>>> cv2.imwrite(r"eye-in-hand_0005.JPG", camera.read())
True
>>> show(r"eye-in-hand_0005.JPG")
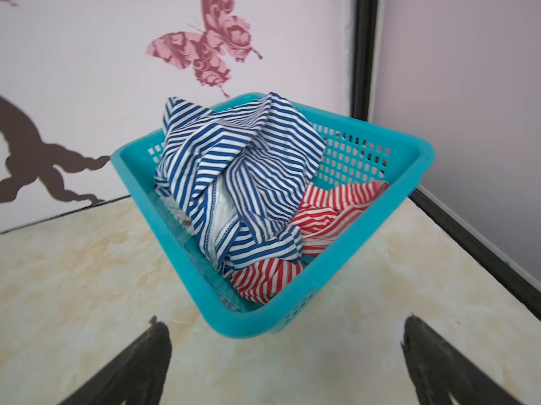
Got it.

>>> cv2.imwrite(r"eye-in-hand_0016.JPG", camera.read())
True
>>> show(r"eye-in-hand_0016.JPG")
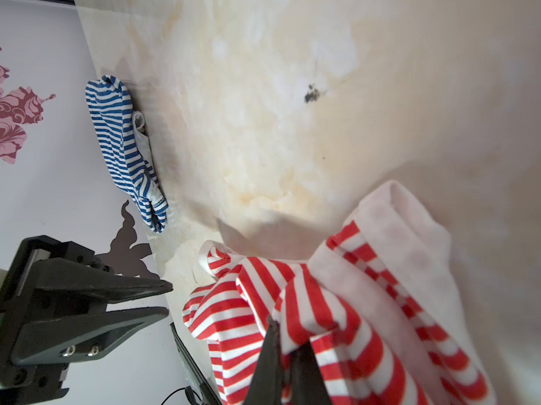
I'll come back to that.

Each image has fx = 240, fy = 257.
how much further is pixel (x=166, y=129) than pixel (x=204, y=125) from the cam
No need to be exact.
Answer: 7 cm behind.
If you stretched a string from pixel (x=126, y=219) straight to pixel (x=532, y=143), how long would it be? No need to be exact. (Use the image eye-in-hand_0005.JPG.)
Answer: Around 55 cm.
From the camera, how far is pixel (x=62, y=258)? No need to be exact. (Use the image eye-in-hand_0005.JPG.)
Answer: About 38 cm from the camera.
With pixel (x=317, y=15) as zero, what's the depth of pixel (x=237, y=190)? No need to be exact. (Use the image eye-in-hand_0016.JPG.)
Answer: by 8 cm
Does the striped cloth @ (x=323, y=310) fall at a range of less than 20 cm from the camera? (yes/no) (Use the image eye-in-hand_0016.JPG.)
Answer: yes
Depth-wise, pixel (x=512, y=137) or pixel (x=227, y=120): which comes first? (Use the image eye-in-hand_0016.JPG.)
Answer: Pixel (x=512, y=137) is nearer.
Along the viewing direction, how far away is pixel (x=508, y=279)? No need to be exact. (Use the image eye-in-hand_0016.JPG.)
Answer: 6 cm.
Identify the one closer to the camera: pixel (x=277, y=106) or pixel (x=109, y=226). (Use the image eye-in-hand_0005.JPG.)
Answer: It's pixel (x=277, y=106).
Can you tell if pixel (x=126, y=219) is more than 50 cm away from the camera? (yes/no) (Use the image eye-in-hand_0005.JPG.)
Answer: no
